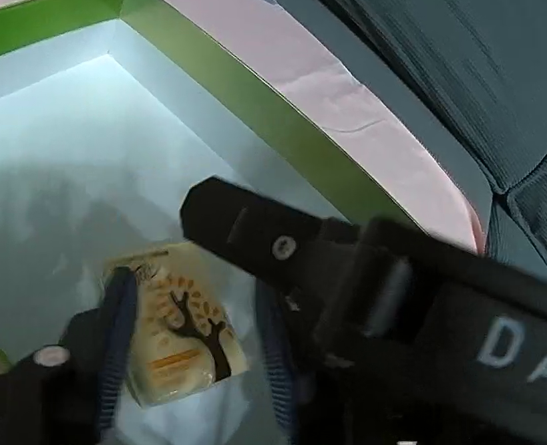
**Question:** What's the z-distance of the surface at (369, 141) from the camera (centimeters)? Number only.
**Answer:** 43

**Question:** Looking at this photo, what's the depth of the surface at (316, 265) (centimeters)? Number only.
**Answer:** 8

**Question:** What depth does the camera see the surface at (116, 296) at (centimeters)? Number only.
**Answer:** 10

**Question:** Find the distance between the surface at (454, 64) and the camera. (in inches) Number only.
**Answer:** 22

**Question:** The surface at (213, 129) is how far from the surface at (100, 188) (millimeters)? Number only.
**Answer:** 88

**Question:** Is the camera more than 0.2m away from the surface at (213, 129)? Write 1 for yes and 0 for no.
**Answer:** 1

